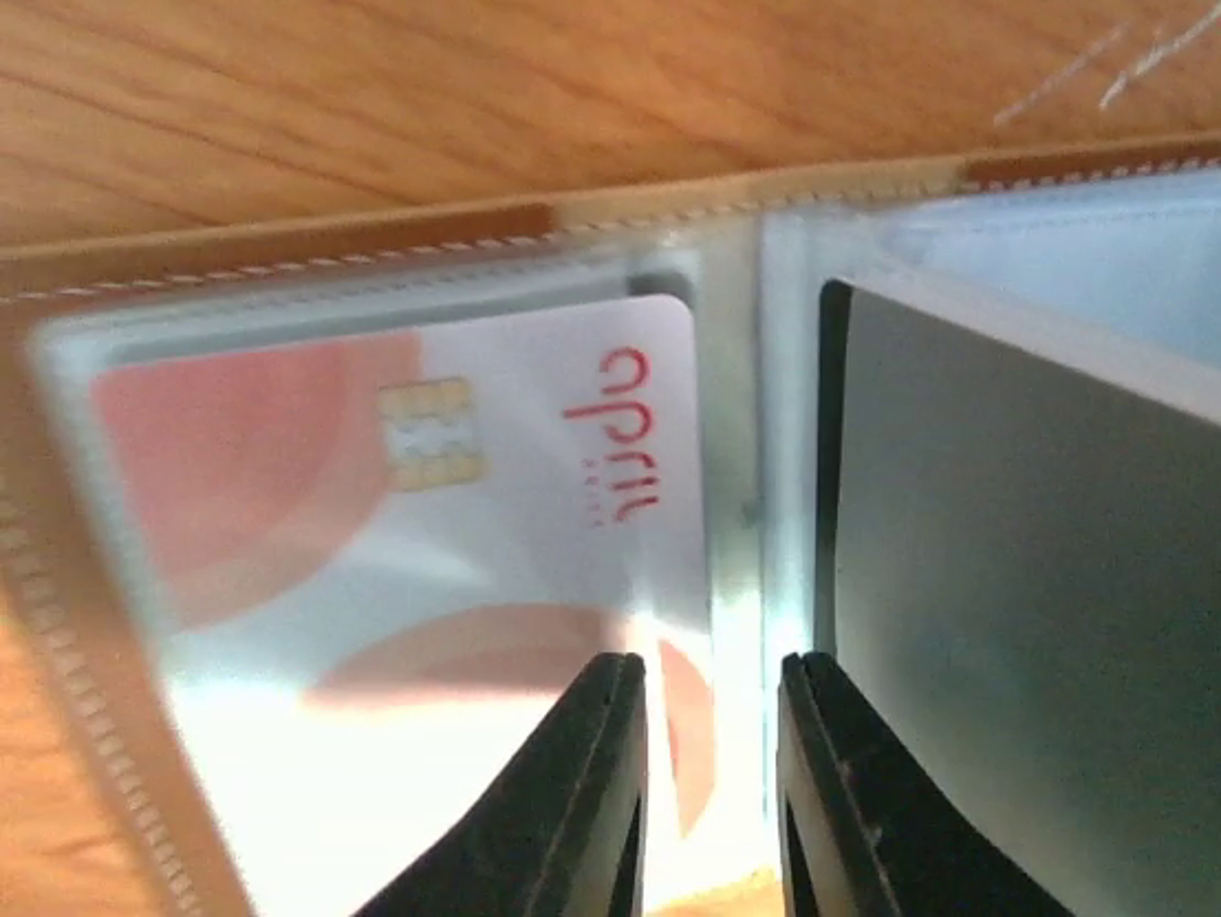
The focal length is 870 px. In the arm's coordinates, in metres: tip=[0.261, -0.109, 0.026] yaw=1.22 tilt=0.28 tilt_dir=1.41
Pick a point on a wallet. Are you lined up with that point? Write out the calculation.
Wallet: at (349, 475)
Where the gripper would land: (680, 632)
Error right in the picture: about -0.035 m
Error up in the picture: about 0.028 m
Picture right, in the arm's axes = (cos(yaw), sin(yaw)) = (cos(1.22), sin(1.22)) = (0.344, 0.939)
Picture up, in the arm's axes = (-sin(yaw), cos(yaw)) = (-0.939, 0.344)
Move = error right * picture right + error up * picture up = -0.035 * (0.344, 0.939) + 0.028 * (-0.939, 0.344) = (-0.038, -0.023) m
Goal = tip + move = (0.261, -0.109) + (-0.038, -0.023) = (0.223, -0.132) m
Distance to move = sqrt((-0.038)^2 + (-0.023)^2) = 0.044 m
Lined up (within 0.02 m)? 0.044 >= 0.02, so no
